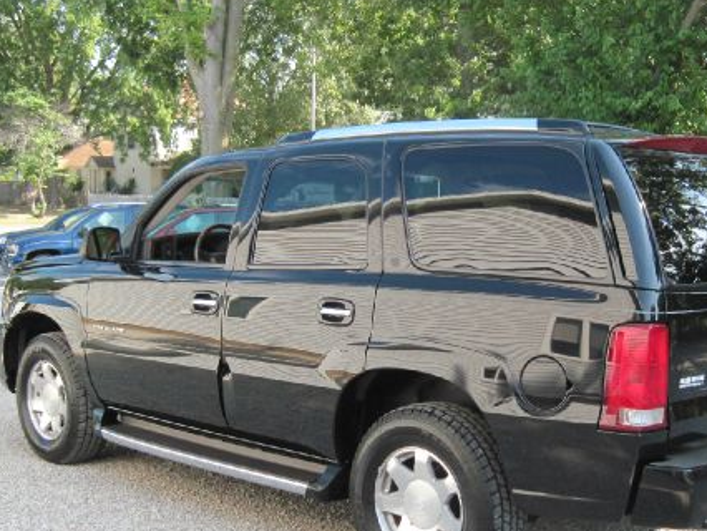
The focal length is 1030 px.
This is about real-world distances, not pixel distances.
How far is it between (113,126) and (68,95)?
498 cm

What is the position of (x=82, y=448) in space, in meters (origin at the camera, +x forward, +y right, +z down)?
(6.38, -1.67, 1.13)

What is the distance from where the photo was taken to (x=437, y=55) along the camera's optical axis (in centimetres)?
2884

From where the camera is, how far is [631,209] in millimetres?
3961

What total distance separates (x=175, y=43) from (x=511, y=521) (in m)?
25.2

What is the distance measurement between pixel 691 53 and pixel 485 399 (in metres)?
15.5

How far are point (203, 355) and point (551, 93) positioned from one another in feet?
48.5

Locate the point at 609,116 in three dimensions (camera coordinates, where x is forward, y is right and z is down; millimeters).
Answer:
(18070, 4495, -2601)

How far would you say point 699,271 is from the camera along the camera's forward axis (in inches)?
160

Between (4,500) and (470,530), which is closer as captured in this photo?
(470,530)

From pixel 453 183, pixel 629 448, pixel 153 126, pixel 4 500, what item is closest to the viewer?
pixel 629 448

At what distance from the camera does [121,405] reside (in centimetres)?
604

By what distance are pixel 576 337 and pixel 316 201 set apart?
5.49 ft

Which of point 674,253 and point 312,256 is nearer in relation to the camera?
point 674,253

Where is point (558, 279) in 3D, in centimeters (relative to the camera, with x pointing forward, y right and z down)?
(405, 81, 6)

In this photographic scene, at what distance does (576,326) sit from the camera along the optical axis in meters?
3.92

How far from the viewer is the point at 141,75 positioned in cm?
3804

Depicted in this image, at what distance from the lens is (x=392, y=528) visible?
4504mm

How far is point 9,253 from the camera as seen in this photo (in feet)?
66.9

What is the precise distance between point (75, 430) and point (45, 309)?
0.79 m

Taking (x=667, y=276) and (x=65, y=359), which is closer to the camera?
(x=667, y=276)

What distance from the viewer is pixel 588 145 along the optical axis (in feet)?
13.6

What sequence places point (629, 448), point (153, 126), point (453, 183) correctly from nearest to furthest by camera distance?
point (629, 448) → point (453, 183) → point (153, 126)
